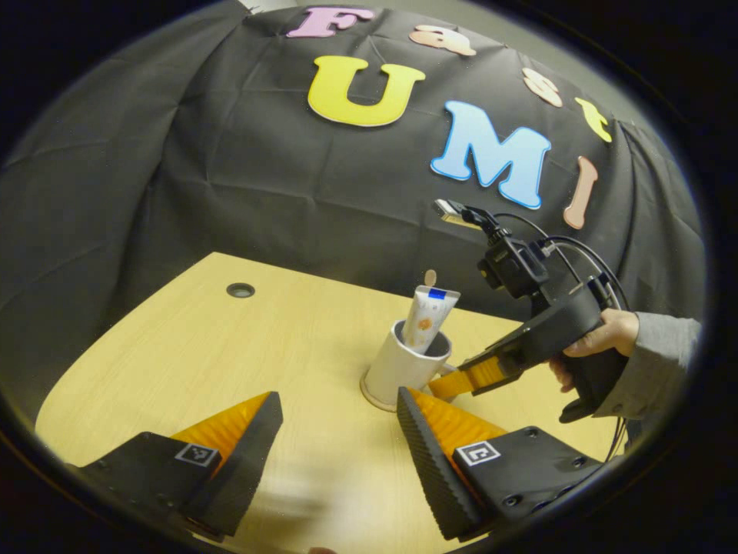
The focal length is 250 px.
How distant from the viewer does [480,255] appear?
0.807m

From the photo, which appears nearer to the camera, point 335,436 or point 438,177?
point 335,436

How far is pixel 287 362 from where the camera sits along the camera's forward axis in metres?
0.344

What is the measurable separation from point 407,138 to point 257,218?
0.566 metres

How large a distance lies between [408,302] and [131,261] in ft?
3.511

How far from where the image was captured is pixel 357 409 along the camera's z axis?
29.8 cm

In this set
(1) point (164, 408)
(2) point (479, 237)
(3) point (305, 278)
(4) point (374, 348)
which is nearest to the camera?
(1) point (164, 408)

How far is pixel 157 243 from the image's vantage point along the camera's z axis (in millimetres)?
684

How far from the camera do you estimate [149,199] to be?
61.0 cm

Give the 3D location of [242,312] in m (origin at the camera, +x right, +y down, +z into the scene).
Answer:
(-0.236, 0.076, 0.414)

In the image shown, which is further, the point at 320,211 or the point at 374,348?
the point at 320,211

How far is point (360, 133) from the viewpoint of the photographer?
0.646 meters

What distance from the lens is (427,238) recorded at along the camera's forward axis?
30.68 inches

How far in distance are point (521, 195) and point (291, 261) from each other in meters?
0.855

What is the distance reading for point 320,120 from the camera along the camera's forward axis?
616 mm

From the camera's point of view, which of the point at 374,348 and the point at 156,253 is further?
the point at 156,253

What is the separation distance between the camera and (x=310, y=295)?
21.83 inches

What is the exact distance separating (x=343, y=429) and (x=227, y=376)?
178mm

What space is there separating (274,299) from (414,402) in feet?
1.425

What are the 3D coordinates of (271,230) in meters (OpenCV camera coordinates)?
(-0.307, -0.172, 0.729)

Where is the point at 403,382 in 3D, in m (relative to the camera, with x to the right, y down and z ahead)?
(0.049, 0.153, 0.288)

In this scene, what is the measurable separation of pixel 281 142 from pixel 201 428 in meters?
0.810

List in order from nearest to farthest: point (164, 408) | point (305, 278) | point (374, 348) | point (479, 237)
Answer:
point (164, 408)
point (374, 348)
point (305, 278)
point (479, 237)
